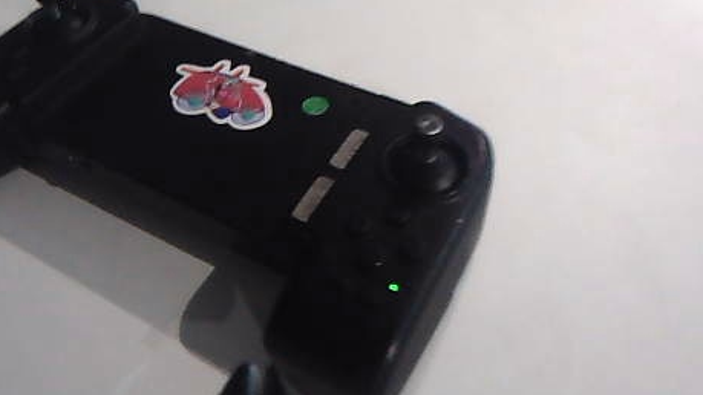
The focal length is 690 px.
[request] Would pulling the red cartoon sticker at pixel [222, 92] toward the remote control at pixel [345, 187] mean dragging it to the left in the image?
[reply] No
[request] In the camera image, is it false that the red cartoon sticker at pixel [222, 92] isn't on the remote control at pixel [345, 187]'s left?
[reply] Yes
